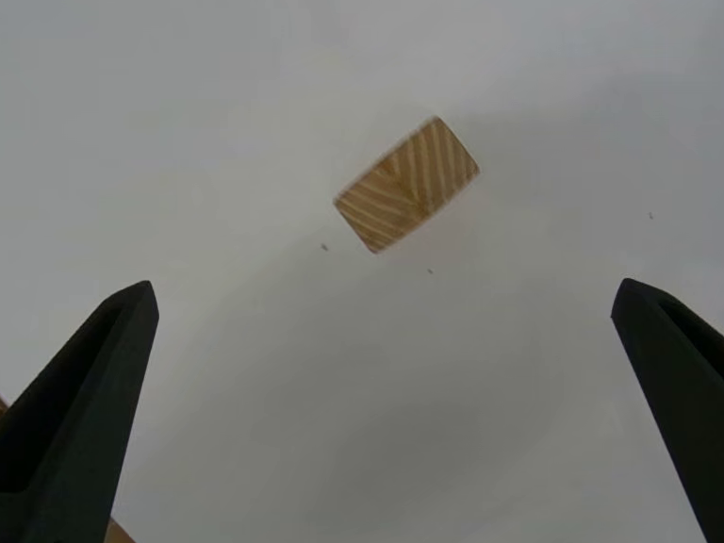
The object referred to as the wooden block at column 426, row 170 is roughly 5 centimetres long.
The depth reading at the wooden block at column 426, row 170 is 20 centimetres.
